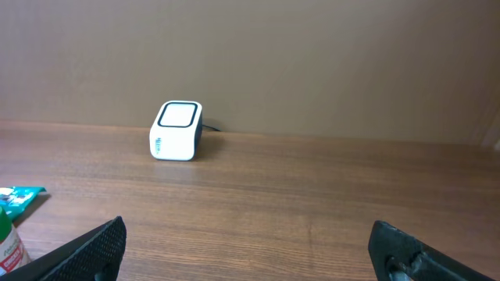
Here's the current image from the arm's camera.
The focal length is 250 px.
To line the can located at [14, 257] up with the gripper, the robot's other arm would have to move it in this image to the right.
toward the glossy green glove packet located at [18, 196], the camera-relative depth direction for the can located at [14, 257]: farther
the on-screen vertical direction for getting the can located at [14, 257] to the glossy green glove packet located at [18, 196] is up
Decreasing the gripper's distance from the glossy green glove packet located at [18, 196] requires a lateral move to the left.
